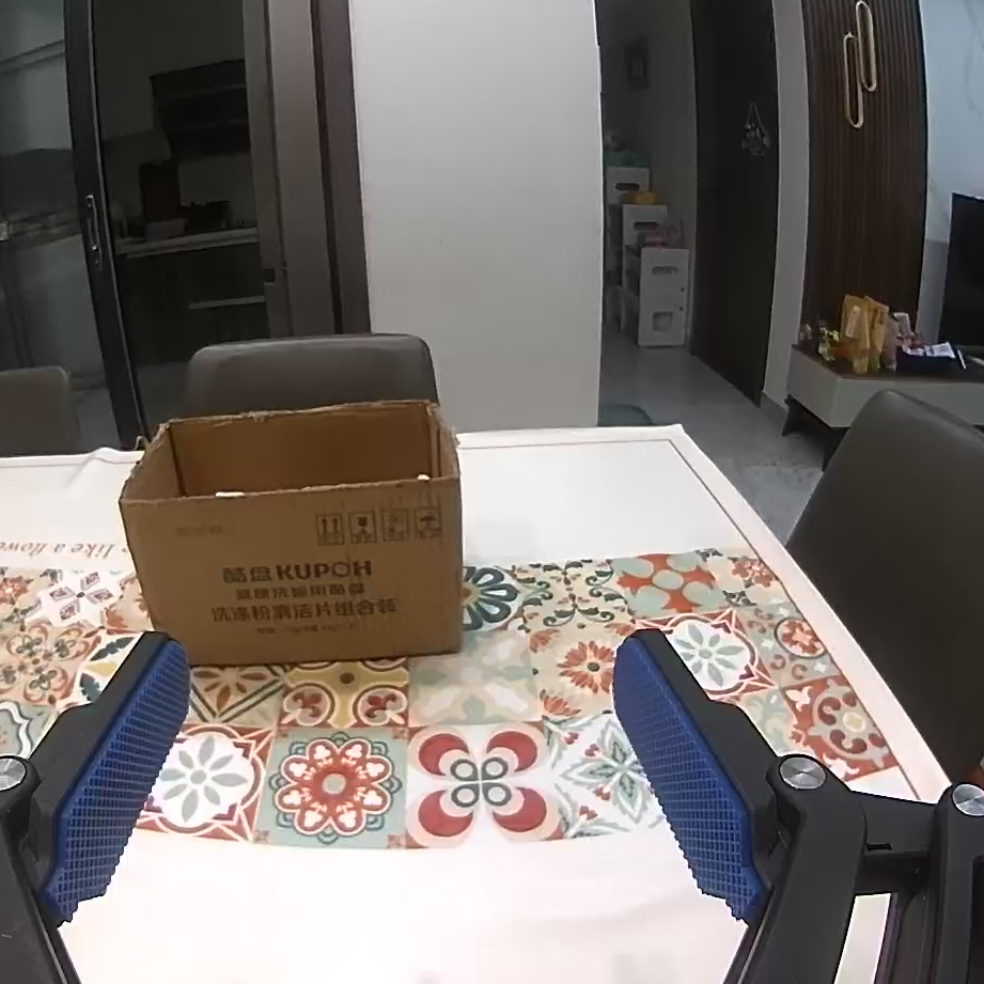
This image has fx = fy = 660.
Width of the brown cardboard box at (x=327, y=550) please. [cm] Return JSON. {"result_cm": 22.7}
Please report the distance between the lens and the brown cardboard box at (x=327, y=550). [cm] Return JSON. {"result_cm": 43.5}
